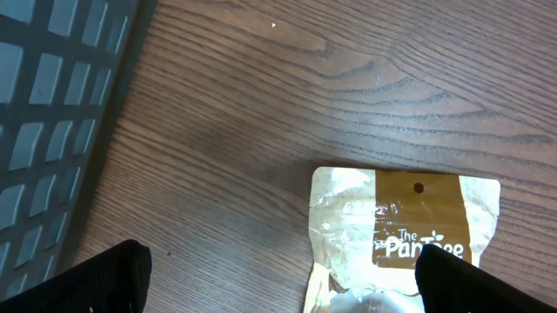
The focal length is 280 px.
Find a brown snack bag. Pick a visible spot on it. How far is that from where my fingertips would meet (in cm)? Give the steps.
Where the fingertips would meet: pixel (276, 257), depth ≈ 9.5 cm
Brown snack bag: pixel (384, 212), depth ≈ 18.8 cm
Ahead = object depth - fingertip depth = 18.8 - 9.5 = 9.3 cm
Right of the fingertips ≈ 7.1 cm
Down from the fingertips ≈ 0.3 cm
Distance = √(ahead² + right² + down²) = √(9.3² + 7.1² + 0.3²) = 11.7 cm
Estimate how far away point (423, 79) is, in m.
0.218
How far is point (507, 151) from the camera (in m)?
0.219
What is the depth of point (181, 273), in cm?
25.5
